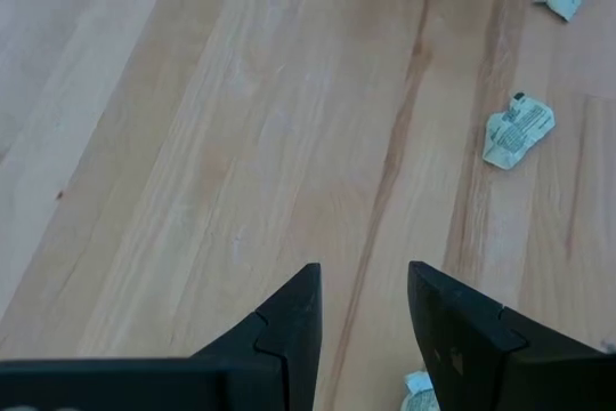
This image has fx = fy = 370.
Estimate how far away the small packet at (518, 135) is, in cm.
23.4
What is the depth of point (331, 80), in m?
0.25
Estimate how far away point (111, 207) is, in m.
0.22
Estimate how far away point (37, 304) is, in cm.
20.6
